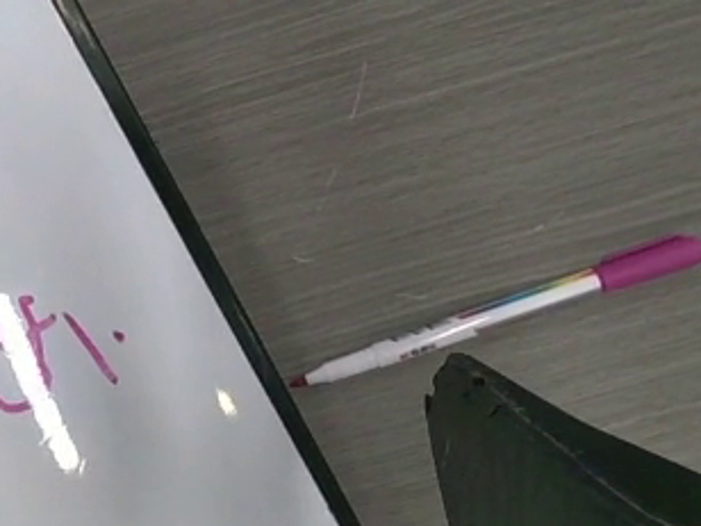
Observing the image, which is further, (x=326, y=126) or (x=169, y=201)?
(x=326, y=126)

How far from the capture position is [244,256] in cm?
37.5

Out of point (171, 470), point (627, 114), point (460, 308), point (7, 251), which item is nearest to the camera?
point (7, 251)

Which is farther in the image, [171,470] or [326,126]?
[326,126]

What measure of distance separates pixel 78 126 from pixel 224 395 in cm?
8.3

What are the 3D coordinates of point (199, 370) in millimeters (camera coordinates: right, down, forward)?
(-42, 29, 242)

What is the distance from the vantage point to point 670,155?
393 millimetres

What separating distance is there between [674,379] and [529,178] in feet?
0.318

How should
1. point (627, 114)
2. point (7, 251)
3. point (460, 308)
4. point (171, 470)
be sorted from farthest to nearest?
1. point (627, 114)
2. point (460, 308)
3. point (171, 470)
4. point (7, 251)

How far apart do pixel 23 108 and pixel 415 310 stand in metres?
0.200

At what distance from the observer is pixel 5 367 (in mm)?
226

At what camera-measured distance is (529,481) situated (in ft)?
0.359

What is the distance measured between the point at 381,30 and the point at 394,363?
0.150m

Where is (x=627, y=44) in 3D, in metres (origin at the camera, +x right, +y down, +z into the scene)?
(0.117, -0.094, 0.406)

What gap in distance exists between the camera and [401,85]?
1.307ft

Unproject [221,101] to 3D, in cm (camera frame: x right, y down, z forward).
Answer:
(-5.8, -7.2, 39.4)

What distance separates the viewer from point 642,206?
1.269 ft

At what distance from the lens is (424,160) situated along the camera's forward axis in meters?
0.389

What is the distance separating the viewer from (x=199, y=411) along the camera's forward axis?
244mm

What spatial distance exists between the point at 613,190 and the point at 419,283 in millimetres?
89

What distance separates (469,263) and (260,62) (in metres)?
0.128

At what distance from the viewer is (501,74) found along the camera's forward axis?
40.1cm
